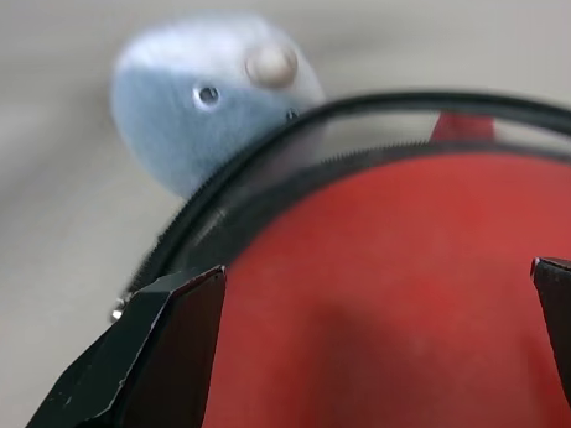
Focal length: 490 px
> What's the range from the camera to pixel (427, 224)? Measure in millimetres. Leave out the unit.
115
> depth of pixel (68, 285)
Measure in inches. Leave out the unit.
7.8
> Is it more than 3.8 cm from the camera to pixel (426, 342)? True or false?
True
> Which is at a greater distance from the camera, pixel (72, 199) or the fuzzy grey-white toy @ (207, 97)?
pixel (72, 199)
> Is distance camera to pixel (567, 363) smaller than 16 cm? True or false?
True
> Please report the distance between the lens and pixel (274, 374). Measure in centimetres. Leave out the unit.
9.7
